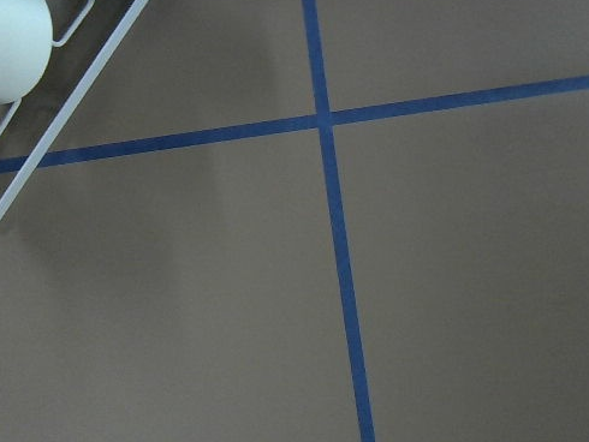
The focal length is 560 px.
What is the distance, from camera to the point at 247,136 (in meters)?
0.40

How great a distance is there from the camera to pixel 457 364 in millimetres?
393

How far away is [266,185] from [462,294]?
0.521 feet

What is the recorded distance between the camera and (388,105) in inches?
15.69

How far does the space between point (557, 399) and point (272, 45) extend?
32.2 cm

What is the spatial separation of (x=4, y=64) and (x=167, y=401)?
0.798ft

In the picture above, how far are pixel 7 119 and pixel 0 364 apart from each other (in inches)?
6.90

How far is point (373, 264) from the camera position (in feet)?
1.30

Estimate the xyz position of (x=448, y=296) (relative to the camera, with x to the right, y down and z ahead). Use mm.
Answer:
(109, 53, 394)

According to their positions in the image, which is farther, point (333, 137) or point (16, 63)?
point (333, 137)

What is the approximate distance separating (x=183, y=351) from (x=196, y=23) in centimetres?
23.6

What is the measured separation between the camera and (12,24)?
29.6cm

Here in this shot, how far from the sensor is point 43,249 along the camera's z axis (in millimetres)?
403

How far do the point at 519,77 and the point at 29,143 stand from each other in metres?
0.35

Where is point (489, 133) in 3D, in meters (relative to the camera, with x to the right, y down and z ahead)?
(0.139, -0.062, 0.396)

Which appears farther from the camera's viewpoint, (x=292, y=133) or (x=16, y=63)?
(x=292, y=133)

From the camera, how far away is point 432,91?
0.40 m

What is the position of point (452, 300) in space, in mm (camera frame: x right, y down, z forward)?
(111, 56, 394)

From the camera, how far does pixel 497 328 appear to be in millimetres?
393

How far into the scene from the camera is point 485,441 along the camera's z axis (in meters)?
0.39
